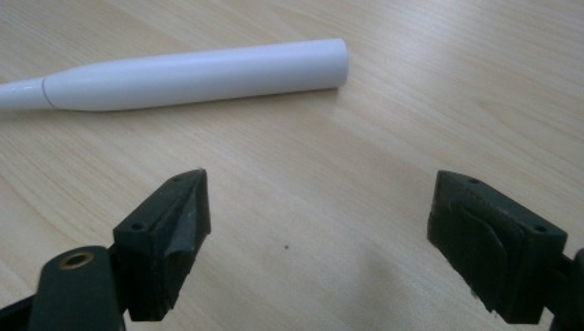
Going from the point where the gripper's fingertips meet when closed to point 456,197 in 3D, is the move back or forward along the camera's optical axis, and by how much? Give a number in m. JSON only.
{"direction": "back", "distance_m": 0.029}

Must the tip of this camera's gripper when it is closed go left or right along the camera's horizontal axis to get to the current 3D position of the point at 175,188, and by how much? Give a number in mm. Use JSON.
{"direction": "left", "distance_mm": 40}

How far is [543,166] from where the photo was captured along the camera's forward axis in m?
0.160

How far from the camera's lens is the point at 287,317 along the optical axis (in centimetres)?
11.8

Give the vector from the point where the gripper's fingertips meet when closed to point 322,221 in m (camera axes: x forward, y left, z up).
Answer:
(0.026, -0.006, -0.017)

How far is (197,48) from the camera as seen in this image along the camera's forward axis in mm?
189

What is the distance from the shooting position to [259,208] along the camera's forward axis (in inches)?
5.50

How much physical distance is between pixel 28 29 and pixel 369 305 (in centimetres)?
25.5

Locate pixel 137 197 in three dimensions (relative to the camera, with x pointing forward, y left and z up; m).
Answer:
(0.139, 0.072, -0.015)

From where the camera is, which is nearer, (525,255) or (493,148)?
(525,255)

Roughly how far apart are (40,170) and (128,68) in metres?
0.065

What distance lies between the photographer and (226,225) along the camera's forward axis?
135 mm

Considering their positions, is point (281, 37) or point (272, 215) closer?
point (272, 215)

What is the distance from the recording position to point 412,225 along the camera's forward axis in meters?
0.140

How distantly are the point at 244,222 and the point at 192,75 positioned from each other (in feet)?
0.259

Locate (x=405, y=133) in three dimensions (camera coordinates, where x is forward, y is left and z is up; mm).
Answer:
(166, -64, 18)

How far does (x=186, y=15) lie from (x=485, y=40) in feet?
0.689

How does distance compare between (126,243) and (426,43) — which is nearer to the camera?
(126,243)

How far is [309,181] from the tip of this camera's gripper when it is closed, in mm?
36

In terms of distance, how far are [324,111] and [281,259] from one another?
0.086 m

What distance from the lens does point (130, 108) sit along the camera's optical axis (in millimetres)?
159

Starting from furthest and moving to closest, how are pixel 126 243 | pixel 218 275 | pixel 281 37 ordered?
pixel 281 37 → pixel 218 275 → pixel 126 243

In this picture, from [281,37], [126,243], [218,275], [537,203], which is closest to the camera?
[126,243]

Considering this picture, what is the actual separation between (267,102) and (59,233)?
0.117 metres

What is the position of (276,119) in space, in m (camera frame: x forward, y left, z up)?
(0.165, 0.008, 0.026)

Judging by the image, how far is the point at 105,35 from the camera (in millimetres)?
191

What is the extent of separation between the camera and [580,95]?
0.614 ft
